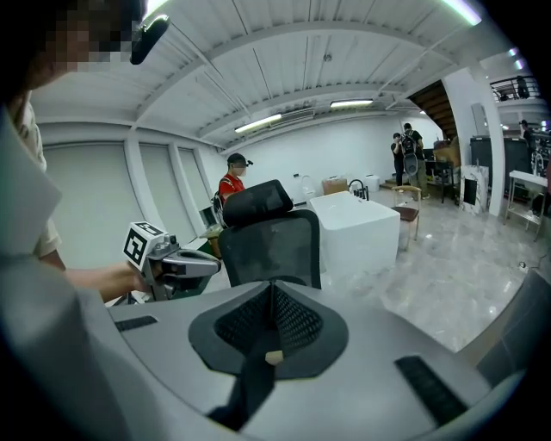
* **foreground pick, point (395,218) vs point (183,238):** Point (395,218).
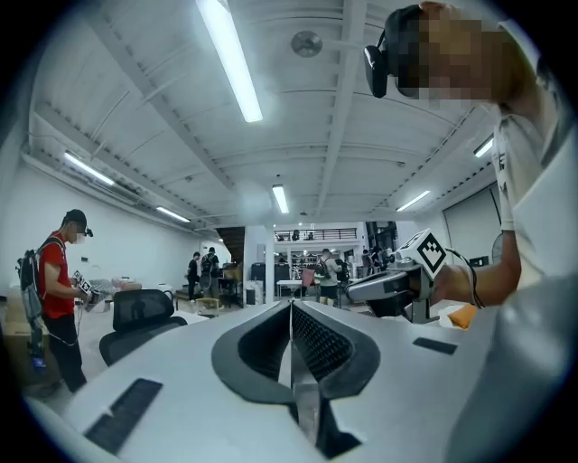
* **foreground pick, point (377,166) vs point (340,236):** Point (377,166).
